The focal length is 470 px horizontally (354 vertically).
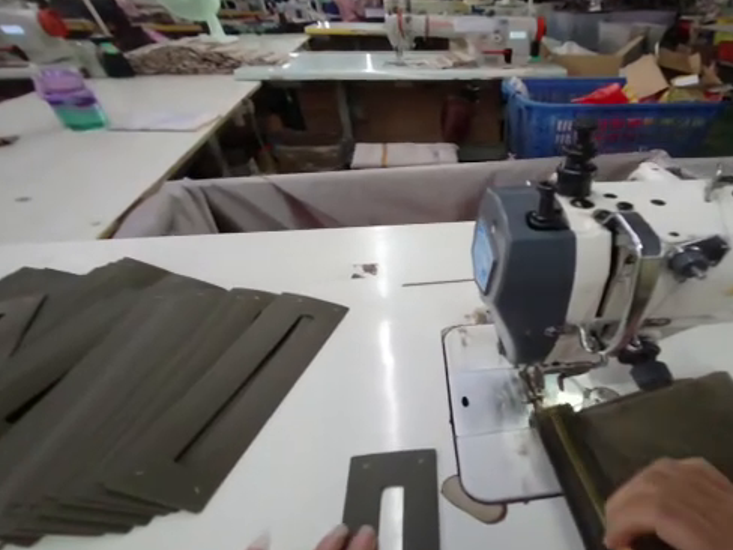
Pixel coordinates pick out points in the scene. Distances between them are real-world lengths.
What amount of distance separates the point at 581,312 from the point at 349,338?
10.14 inches

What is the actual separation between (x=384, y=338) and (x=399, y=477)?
14.6 cm

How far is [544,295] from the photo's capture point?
0.681ft

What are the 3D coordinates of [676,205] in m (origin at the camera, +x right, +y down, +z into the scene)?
(0.146, -0.042, 0.192)

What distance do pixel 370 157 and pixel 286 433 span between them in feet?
4.55

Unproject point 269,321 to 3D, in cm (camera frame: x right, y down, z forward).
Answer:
(-7.7, 5.1, 45.1)

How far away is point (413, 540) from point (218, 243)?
47.4cm

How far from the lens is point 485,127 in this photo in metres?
2.08

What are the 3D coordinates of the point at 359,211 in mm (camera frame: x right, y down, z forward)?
(-10, -169, 968)

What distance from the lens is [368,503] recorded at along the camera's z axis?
0.31 meters

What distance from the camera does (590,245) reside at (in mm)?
186

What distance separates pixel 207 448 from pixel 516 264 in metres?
0.28

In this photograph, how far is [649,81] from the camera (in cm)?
121.2

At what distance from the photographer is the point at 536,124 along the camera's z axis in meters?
1.29

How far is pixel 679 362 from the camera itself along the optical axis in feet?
1.17

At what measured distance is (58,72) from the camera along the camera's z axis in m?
1.18

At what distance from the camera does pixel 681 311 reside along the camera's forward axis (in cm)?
20.9
